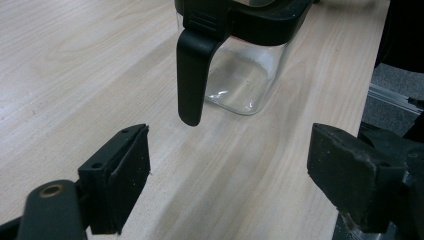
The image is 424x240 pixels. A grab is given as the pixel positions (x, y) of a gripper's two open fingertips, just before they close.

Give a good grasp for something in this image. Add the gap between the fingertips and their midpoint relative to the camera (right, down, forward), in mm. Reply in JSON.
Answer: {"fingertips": [[249, 86], [274, 110]], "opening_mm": 31, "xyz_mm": [40, -18, 177]}

